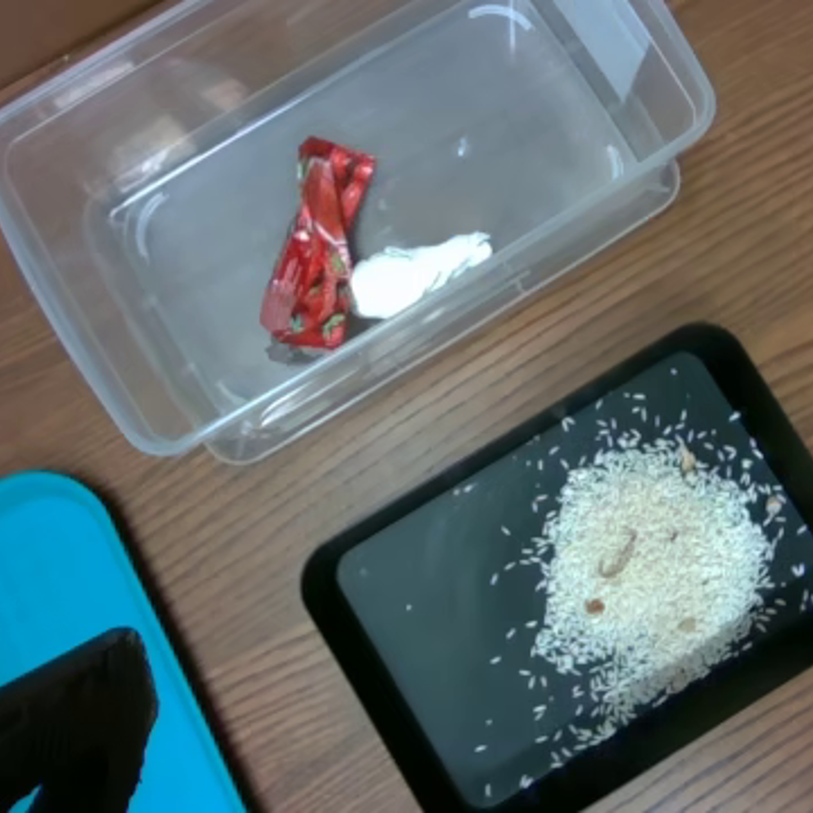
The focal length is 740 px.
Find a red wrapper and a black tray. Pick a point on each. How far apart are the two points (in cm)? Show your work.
Red wrapper: pixel (306, 303), depth ≈ 39.8 cm
Black tray: pixel (409, 608), depth ≈ 42.1 cm
Offset in the image plane ≈ 18.0 cm
Depth offset = 42.1 - 39.8 = 2.3 cm
Straight-line distance = sqrt(offset in the image plane^2 + depth offset^2) = sqrt(18.0^2 + 2.3^2) = 18.1 cm
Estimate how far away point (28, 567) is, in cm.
42.4
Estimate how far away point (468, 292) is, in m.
0.42
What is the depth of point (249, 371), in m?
0.43
